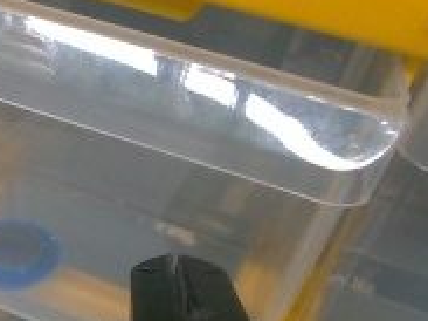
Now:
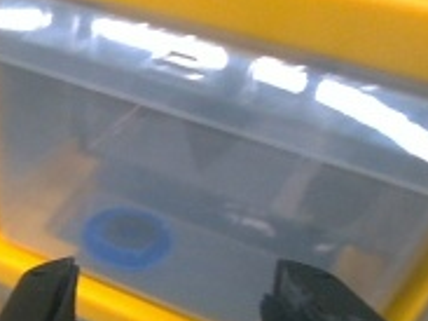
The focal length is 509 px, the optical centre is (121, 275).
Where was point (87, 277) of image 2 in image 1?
hidden
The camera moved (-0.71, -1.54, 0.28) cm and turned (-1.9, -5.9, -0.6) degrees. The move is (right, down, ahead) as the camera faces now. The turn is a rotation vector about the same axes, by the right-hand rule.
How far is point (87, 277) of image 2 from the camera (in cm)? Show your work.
Same point in image 1: hidden, so can't triangulate
Estimated depth ≈ 16.0 cm
